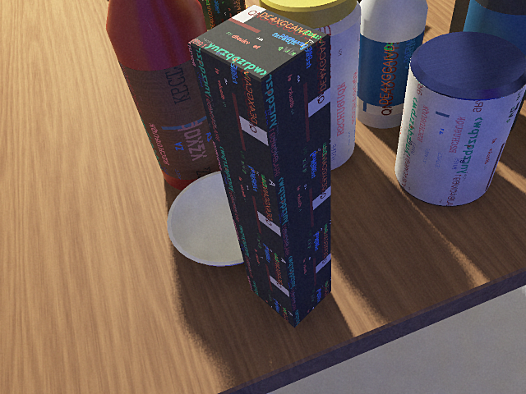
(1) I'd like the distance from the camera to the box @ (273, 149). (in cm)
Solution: 19
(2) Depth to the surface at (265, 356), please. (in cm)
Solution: 30
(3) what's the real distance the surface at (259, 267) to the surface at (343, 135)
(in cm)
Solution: 14
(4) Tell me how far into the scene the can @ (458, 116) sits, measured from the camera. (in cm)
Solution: 30
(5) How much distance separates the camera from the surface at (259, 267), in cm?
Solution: 29
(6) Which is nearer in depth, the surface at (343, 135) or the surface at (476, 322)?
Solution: surface at (343, 135)
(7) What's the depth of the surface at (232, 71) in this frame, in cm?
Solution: 18
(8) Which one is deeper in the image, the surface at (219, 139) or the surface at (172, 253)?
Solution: surface at (172, 253)
